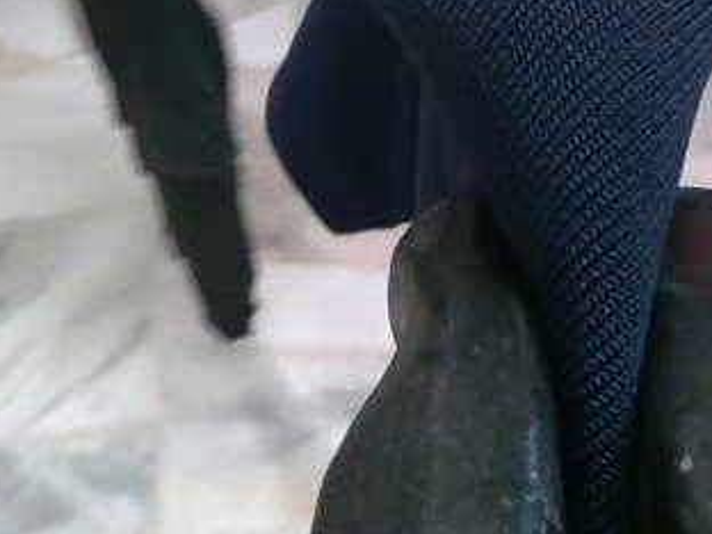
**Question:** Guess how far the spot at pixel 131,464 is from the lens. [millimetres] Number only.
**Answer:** 972

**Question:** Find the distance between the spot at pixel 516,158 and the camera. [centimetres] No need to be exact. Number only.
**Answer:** 7

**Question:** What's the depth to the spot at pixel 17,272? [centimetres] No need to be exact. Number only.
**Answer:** 114

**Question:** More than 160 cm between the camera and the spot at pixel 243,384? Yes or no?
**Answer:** no

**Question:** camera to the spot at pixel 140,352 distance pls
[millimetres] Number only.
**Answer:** 1048

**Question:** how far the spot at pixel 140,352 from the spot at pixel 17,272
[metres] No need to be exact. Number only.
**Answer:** 0.20

